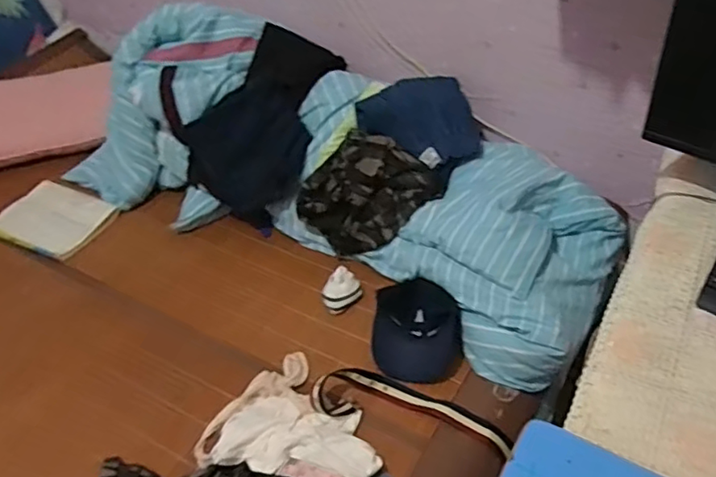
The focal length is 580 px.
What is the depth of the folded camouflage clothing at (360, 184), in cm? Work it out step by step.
Endpoints: (418, 157), (332, 250)
Physical size ≈ 28.2 cm
Apparent size = √((418 - 332)² + (250 - 157)²) = 127 px
Distance = focal length × physical size / apparent size = 580 × 28.2 / 127 = 128.8 cm
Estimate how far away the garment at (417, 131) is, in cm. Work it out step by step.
Endpoints: (384, 88), (481, 154)
Physical size ≈ 27.0 cm
Apparent size = √((481 - 384)² + (154 - 88)²) = 117 px
Distance = focal length × physical size / apparent size = 580 × 27.0 / 117 = 133.8 cm
